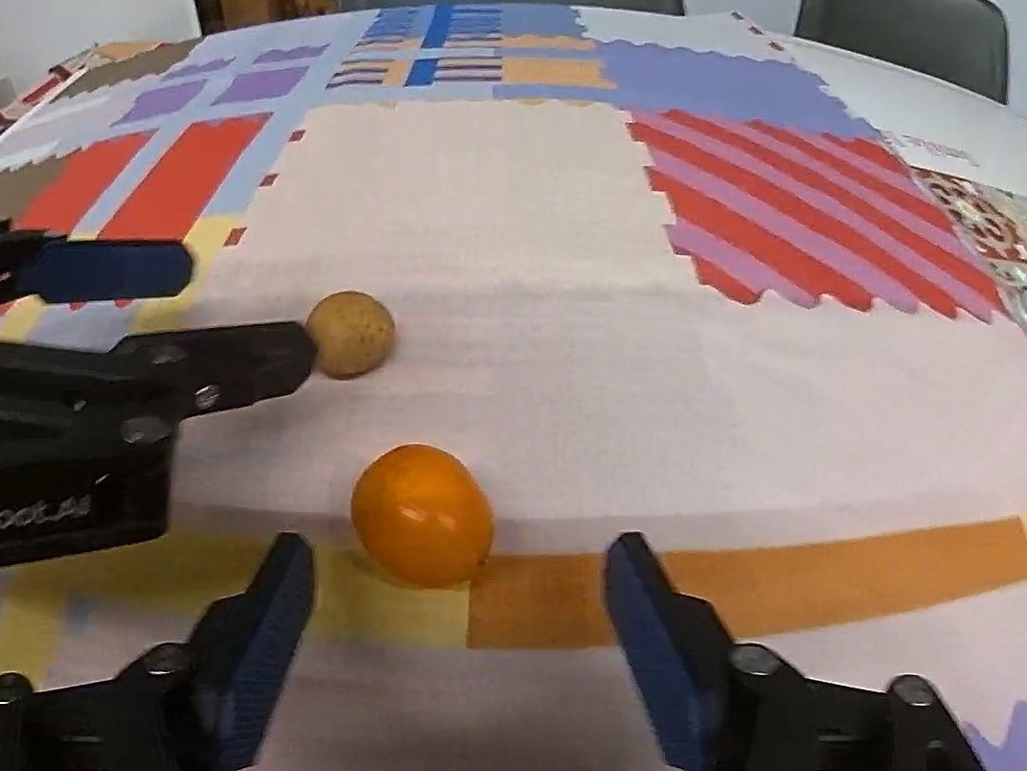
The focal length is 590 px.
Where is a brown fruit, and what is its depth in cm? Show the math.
Position in the image: (353, 334)
Edges: (341, 292), (364, 375)
Size in pixels = √((364 − 341)² + (375 − 292)²) = 86 px
Actual size ≈ 2.6 cm
Distance from the camera = focal length × actual size / size in pixels = 590 × 2.6 / 86 = 17.8 cm
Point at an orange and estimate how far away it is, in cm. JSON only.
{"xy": [424, 527], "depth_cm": 12.4}
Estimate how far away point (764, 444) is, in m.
0.160
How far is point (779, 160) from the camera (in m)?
0.274
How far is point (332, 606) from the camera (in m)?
0.136
